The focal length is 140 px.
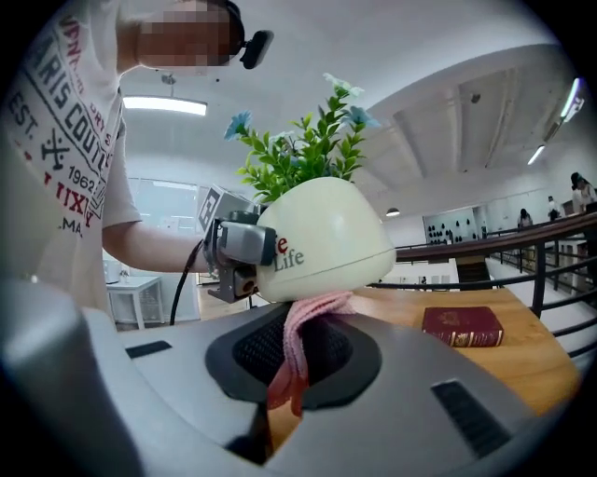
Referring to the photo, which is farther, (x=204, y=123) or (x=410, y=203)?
(x=410, y=203)

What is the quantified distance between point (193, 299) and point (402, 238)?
6472 mm

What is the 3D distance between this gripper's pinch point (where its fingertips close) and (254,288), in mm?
80

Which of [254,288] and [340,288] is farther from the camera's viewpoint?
[254,288]

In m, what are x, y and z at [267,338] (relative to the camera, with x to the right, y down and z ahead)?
(-0.018, 0.058, 0.067)

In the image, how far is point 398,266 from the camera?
467.7 cm

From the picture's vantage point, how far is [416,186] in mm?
4252

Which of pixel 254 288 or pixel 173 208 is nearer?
pixel 254 288

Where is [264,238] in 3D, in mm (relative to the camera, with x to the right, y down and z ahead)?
(-23, 2, 92)

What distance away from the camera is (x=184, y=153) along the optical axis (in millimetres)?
1918

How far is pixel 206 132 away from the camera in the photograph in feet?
6.79

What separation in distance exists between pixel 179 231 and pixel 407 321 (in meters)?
2.79

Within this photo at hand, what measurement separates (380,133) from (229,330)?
3886 millimetres

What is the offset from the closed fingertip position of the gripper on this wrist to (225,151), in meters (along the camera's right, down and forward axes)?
(-1.481, -1.731, 2.307)

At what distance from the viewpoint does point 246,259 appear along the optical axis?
9.7cm

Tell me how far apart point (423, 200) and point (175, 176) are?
705.9 centimetres

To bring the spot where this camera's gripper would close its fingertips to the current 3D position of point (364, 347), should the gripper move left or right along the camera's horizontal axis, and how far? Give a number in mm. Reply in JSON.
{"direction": "right", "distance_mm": 34}

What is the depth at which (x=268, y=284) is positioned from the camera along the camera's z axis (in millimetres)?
96

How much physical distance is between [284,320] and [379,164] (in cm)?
474.4

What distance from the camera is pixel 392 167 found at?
11.963 ft

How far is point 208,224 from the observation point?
6.04 inches

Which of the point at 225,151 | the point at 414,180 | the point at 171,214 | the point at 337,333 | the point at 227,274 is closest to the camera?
the point at 337,333

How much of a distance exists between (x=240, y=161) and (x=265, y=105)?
119.0cm

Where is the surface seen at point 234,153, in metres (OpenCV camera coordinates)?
(-1.337, -1.686, 2.540)

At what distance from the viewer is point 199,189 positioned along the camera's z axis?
7.080 ft

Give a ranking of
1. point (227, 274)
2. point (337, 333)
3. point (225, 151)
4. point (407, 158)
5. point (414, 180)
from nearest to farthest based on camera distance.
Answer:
point (337, 333), point (227, 274), point (225, 151), point (407, 158), point (414, 180)

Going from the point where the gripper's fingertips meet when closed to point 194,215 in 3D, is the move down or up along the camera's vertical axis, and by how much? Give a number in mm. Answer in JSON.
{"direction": "up", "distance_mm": 377}
